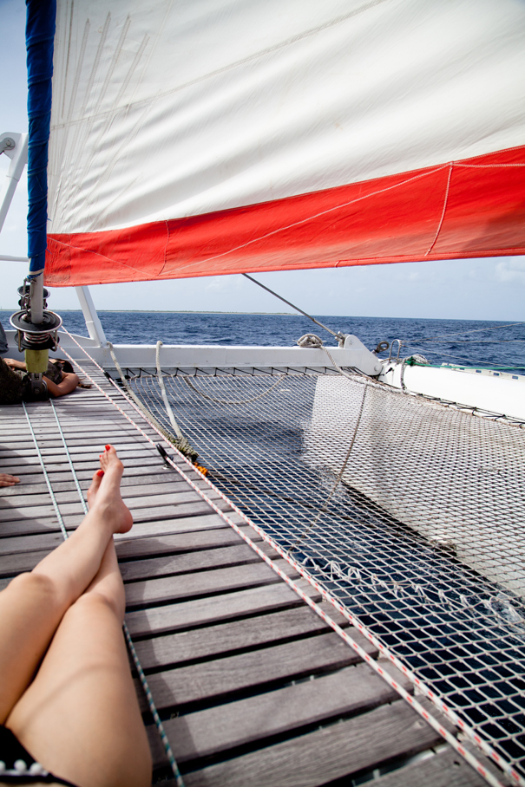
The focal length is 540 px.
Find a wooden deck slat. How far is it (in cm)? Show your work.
Location: (272, 712)
Opposite edges: (153, 746), (403, 679)
Apparent size = √((403 − 153)² + (746 − 679)²) = 259 px
Real size ≈ 48.0 cm
Distance from the camera = focal length × real size ÷ apparent size = 540 × 48.0 ÷ 259 = 100.1 cm
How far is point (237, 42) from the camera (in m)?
1.209
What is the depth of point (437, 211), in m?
1.249
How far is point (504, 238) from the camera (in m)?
1.221
